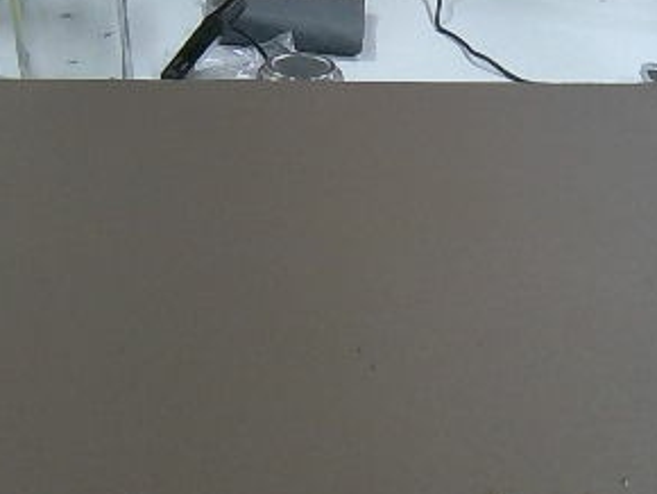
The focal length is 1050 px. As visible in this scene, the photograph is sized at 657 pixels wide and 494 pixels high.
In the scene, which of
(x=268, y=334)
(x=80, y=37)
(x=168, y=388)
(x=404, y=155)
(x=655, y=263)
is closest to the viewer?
(x=168, y=388)

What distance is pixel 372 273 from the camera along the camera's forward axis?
399 mm

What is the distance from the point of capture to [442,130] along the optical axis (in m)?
0.510

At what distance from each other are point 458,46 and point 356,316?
0.575m

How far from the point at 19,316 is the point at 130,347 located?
0.042 meters

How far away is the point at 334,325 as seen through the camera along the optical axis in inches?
14.55

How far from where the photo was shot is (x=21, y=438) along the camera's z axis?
31.6 centimetres

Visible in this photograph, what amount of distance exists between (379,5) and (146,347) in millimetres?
688

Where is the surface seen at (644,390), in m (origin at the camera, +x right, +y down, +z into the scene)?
(0.106, 0.048, 0.343)

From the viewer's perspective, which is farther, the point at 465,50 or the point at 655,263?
the point at 465,50

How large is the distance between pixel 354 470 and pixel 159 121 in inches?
9.73

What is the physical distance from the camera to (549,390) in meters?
0.341

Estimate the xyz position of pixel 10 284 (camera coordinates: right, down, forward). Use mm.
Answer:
(-110, 14, 385)

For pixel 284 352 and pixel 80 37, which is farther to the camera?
pixel 80 37

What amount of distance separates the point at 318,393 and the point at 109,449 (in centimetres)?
6.6

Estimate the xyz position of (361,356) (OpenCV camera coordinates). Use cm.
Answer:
(1.1, 3.7, 35.5)

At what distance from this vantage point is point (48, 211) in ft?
1.408

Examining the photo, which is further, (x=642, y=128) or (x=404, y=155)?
(x=642, y=128)

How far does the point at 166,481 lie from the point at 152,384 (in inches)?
1.79

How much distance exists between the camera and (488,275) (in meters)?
0.401

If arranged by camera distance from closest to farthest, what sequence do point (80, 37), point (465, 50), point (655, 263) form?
point (655, 263) → point (80, 37) → point (465, 50)

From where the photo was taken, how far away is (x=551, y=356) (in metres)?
0.358

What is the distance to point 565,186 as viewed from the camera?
46.6 cm
